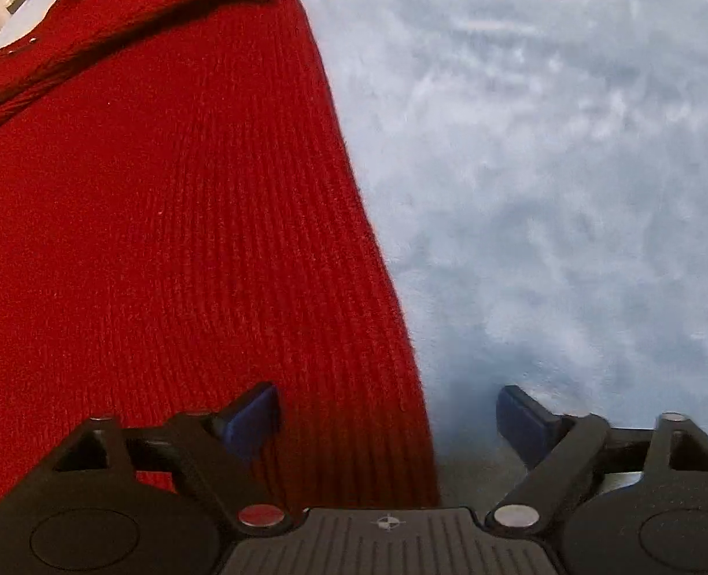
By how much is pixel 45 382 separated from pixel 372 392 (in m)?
0.17

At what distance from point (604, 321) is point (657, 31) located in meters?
0.23

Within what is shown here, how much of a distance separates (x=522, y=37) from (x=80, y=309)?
0.29 meters

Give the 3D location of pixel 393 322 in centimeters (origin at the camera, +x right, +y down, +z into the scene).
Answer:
(1.5, 1.3, 16.5)

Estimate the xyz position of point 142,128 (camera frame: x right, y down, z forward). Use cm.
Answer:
(-13.6, -10.0, 23.9)

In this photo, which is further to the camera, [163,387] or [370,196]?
[370,196]

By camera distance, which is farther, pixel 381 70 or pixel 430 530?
pixel 381 70

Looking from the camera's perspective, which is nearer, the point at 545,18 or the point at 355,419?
the point at 355,419

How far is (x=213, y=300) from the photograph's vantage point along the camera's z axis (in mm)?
179

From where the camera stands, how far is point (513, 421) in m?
0.11

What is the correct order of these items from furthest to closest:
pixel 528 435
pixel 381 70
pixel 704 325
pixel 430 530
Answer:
pixel 381 70, pixel 704 325, pixel 528 435, pixel 430 530

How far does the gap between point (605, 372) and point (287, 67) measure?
23.1cm

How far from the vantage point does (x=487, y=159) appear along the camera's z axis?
18.7 centimetres

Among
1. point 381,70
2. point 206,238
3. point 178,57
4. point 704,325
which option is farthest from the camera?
point 178,57

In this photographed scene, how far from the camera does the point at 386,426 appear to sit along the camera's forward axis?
148 millimetres

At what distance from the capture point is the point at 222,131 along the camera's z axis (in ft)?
0.72

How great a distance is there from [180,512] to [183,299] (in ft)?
0.45

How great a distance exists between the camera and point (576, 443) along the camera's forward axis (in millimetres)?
74

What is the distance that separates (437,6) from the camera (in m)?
0.24

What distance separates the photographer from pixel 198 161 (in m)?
0.21

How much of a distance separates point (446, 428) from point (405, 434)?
0.050ft

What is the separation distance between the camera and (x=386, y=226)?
18.3 cm

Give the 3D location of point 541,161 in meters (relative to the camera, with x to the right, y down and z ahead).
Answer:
(0.087, -0.059, 0.182)
